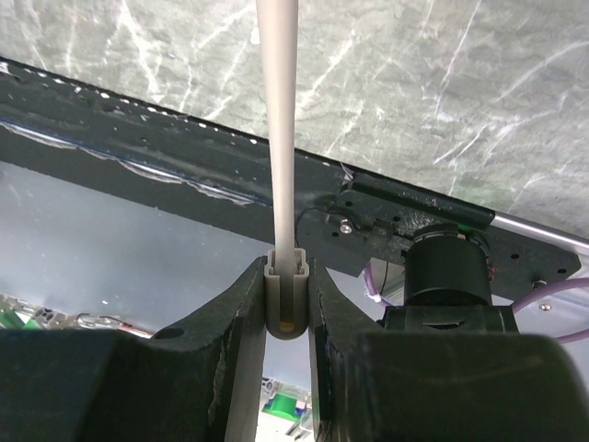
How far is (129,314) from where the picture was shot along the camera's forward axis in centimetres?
57.1

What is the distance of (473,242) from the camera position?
0.276 meters

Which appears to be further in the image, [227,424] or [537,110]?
[537,110]

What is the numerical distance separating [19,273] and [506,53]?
678mm

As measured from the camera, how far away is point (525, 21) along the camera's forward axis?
185 mm

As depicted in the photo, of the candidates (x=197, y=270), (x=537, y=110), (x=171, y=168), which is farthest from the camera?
(x=197, y=270)

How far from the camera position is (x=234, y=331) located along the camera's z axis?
0.076 m

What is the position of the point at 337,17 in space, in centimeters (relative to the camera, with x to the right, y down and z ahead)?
(2.0, -11.5, 20.4)

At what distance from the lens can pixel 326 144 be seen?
266 millimetres

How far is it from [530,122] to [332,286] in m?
0.192

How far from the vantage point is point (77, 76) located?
27.3 cm

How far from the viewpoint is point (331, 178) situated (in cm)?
28.6

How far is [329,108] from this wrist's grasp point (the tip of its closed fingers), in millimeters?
136

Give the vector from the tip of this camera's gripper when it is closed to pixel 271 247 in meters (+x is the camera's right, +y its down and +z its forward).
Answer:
(-0.025, 0.010, 0.213)

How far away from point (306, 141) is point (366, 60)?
73 mm

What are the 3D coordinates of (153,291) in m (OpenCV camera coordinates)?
(-0.203, 0.099, 0.492)

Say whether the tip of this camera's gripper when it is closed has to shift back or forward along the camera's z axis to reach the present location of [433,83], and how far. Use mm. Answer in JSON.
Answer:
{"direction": "forward", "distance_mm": 68}

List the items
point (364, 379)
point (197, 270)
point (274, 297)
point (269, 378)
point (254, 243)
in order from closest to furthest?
point (364, 379)
point (274, 297)
point (254, 243)
point (197, 270)
point (269, 378)

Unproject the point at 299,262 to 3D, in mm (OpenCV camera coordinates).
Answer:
(-1, 16, 136)

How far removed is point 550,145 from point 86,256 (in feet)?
1.667

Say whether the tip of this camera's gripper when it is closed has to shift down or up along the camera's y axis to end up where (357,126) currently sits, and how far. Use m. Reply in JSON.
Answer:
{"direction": "up", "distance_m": 0.082}

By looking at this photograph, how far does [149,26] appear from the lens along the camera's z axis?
232mm

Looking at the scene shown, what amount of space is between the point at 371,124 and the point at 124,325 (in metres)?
0.543

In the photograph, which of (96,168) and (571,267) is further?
(96,168)

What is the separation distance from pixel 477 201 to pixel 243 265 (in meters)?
0.242

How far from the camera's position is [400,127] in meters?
0.243

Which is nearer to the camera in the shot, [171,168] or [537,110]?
[537,110]
